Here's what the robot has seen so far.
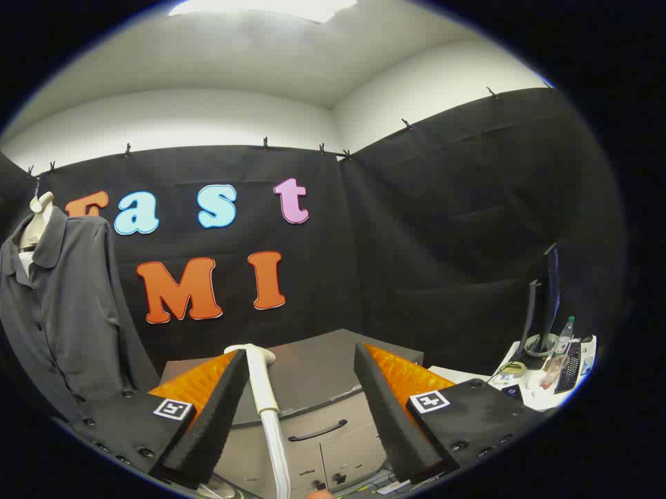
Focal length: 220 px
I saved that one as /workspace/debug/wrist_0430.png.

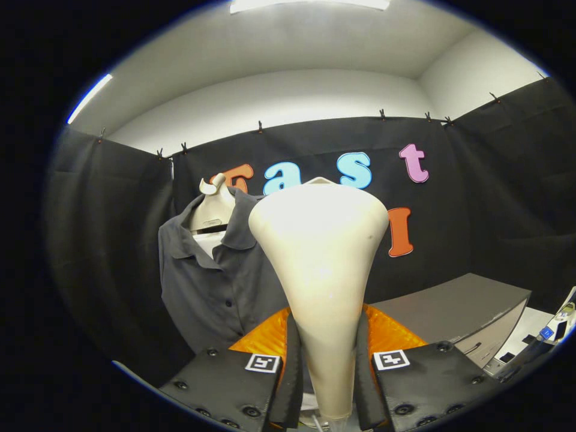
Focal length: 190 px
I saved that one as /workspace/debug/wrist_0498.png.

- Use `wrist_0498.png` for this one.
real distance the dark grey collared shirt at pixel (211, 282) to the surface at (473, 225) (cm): 153
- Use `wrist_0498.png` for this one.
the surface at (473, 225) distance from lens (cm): 88
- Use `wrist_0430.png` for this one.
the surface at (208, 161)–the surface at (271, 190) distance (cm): 41
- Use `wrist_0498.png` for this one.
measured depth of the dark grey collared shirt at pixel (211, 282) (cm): 41
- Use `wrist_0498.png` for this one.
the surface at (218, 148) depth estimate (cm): 116
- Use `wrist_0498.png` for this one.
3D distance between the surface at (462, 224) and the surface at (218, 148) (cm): 178
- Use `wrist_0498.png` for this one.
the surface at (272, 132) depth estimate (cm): 112
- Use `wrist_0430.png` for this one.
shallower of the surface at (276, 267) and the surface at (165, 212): surface at (165, 212)
